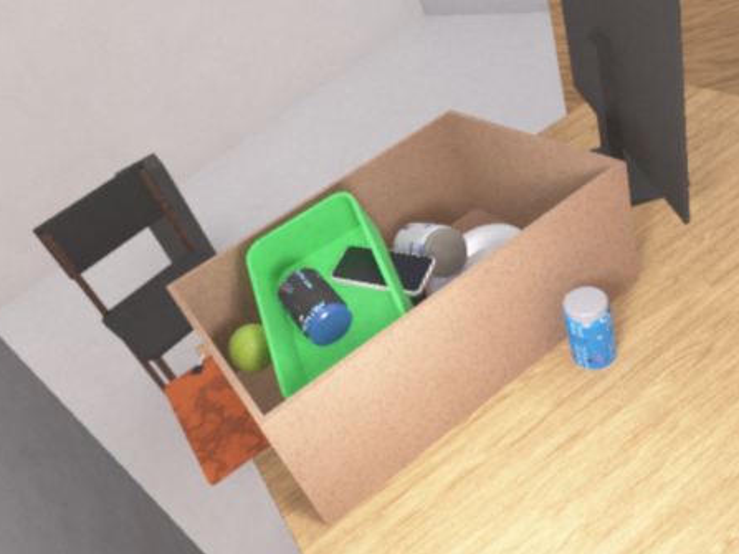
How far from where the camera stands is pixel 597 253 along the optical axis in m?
0.928

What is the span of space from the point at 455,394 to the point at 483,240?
0.322m

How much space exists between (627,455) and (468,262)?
0.419 metres

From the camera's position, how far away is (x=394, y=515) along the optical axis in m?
0.841

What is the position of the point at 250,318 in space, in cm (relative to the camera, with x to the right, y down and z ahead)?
(-20.9, 7.2, 112.9)

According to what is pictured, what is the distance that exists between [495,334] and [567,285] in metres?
0.138

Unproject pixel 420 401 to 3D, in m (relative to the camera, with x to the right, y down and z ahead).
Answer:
(0.068, 0.164, 0.852)

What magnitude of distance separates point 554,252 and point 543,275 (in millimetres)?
35

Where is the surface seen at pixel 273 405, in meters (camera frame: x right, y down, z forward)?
(-0.158, 0.212, 1.061)

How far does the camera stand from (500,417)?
2.957 ft

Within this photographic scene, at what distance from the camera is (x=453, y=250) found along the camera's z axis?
1.030m

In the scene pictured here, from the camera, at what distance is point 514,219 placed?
1.200 m

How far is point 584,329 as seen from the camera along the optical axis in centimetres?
85.7

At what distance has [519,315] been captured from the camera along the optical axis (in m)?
0.890

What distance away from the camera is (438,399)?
870 millimetres

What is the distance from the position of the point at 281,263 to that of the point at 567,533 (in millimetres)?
584

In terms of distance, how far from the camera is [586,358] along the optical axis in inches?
35.16

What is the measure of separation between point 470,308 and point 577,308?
5.88 inches
